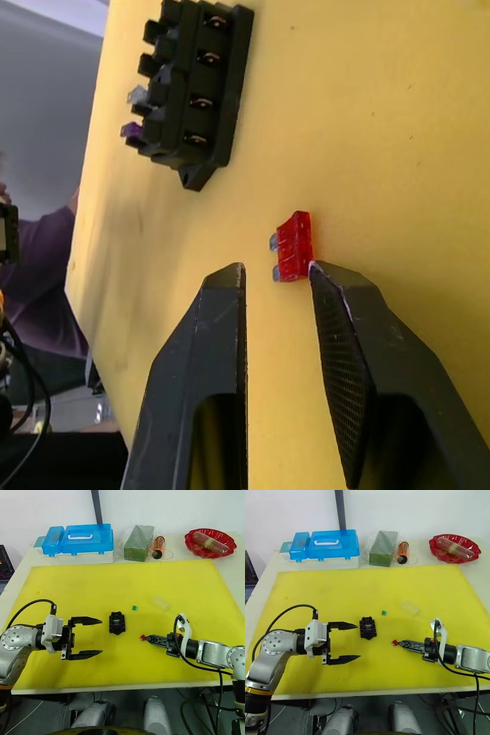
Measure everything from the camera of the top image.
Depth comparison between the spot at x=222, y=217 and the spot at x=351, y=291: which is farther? the spot at x=222, y=217
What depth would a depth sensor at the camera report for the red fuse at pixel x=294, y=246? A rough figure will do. approx. 11 centimetres
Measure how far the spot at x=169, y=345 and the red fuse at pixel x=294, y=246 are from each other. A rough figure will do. approx. 5 centimetres
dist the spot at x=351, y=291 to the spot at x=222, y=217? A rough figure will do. approx. 9 centimetres
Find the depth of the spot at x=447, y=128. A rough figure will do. approx. 8 centimetres
